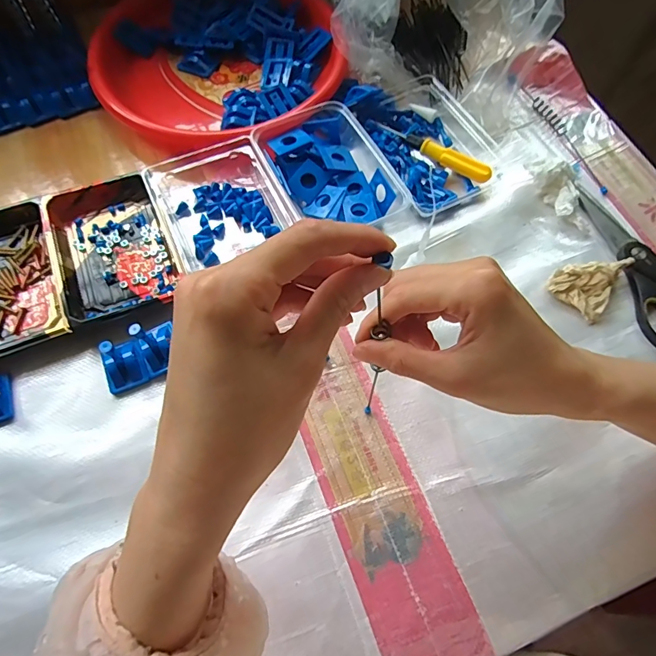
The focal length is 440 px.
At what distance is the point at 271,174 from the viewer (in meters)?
0.46

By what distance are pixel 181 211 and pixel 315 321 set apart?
13.50 inches

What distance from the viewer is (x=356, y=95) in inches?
19.67

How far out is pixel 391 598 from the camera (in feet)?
1.05

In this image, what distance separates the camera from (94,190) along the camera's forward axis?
0.46 metres

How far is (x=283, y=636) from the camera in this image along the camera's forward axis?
1.016 feet

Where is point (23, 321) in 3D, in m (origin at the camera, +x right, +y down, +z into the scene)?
(-0.289, -0.006, 0.416)

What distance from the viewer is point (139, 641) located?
0.571 ft

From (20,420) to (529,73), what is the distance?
674mm

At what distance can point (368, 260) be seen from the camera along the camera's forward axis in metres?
0.20

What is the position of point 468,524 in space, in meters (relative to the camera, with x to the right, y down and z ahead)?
(0.110, 0.153, 0.343)

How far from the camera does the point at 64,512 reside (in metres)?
0.34

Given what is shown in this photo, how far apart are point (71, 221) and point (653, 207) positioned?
62.3cm

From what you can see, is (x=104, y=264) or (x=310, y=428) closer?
(x=310, y=428)

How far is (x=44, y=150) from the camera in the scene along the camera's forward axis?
1.679 ft

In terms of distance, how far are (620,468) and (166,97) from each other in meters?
0.62

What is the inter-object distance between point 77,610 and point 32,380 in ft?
0.90

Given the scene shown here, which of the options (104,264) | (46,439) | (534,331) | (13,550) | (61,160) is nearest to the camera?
(534,331)

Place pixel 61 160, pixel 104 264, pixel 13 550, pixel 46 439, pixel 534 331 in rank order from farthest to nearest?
pixel 61 160, pixel 104 264, pixel 46 439, pixel 13 550, pixel 534 331

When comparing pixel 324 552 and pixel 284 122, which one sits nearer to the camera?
pixel 324 552

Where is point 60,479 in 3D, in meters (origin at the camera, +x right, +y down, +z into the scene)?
(-0.216, 0.123, 0.354)

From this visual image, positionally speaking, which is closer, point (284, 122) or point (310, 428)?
point (310, 428)

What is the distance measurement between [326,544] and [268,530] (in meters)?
0.04
